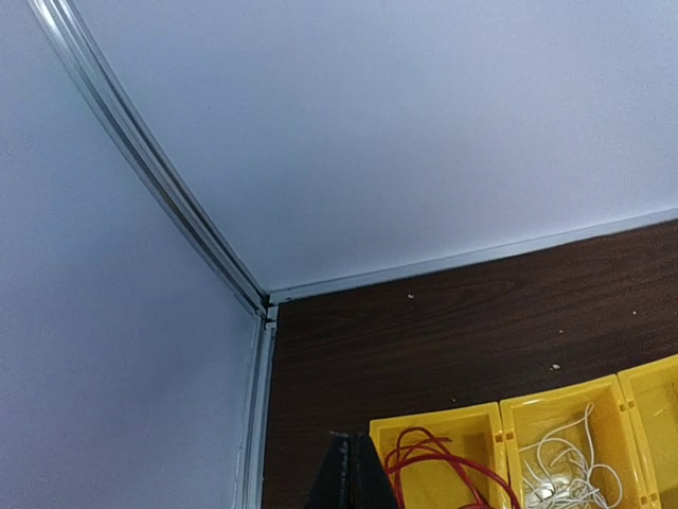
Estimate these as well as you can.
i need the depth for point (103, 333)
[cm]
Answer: Roughly 27.7 cm
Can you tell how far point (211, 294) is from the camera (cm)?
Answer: Roughly 47.4 cm
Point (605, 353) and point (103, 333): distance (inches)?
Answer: Roughly 21.3 in
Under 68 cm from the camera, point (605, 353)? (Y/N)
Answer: Y
